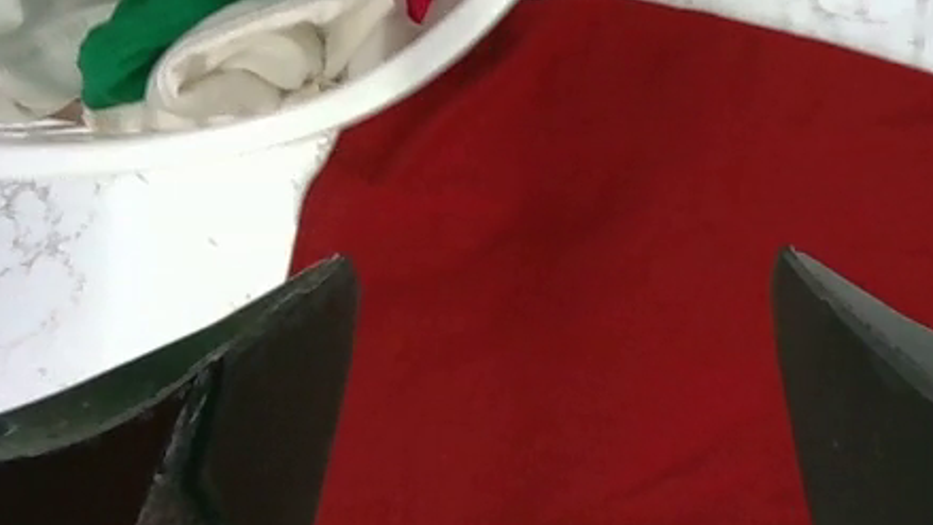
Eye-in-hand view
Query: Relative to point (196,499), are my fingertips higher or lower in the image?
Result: Higher.
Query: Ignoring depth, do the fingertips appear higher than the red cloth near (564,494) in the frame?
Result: Yes.
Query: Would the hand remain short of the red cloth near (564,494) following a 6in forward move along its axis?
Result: No.
